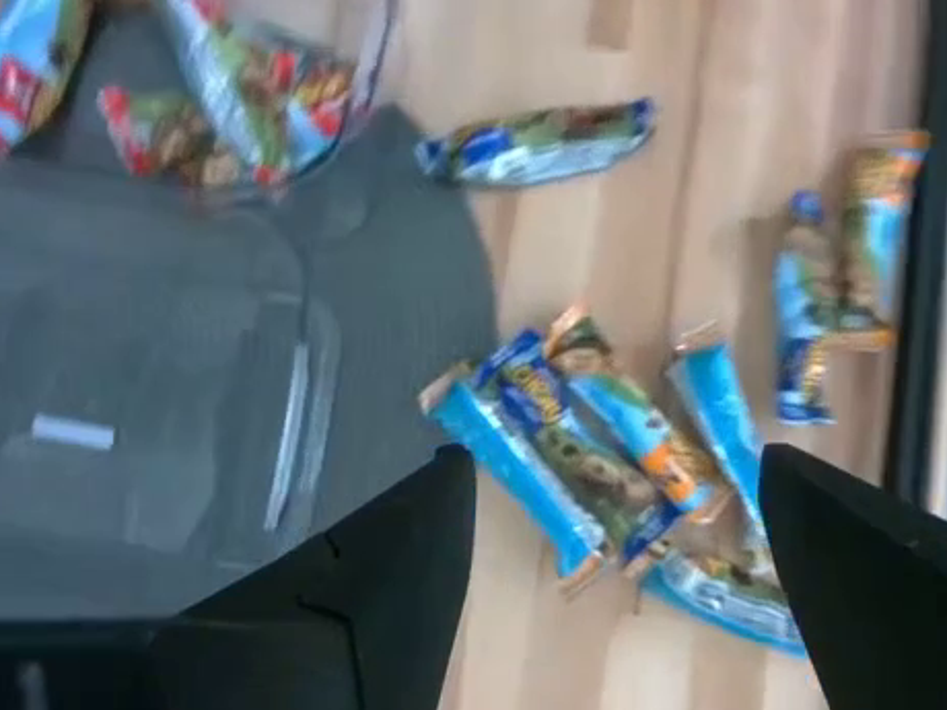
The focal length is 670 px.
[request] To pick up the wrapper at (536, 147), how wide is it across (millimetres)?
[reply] 34 millimetres
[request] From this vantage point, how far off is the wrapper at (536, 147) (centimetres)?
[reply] 36.3 centimetres
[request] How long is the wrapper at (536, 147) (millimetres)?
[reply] 130 millimetres
